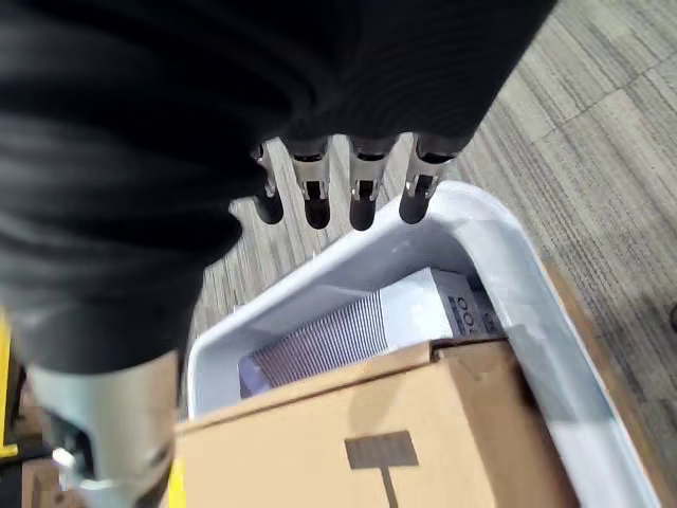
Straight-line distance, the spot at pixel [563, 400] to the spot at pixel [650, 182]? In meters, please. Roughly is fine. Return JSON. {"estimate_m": 0.56}
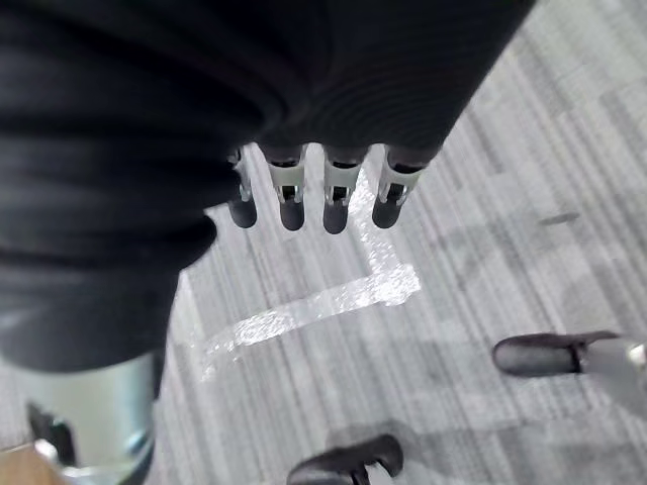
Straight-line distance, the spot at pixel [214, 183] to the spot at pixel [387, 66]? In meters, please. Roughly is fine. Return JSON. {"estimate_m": 0.04}
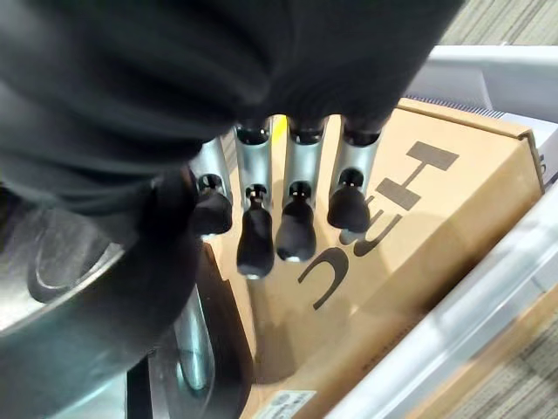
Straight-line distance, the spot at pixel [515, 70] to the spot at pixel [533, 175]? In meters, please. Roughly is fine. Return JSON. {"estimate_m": 0.15}
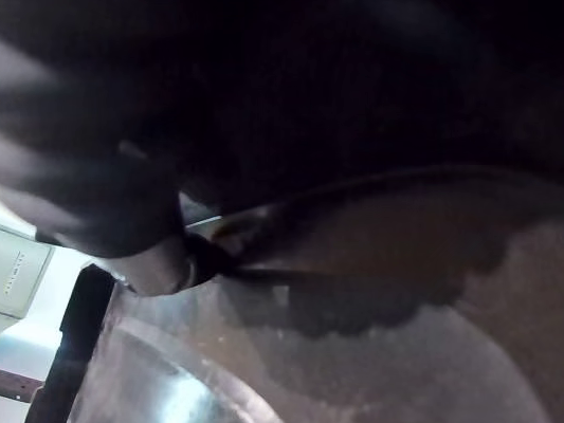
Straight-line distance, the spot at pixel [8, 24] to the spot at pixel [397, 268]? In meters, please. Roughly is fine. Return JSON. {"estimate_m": 0.08}
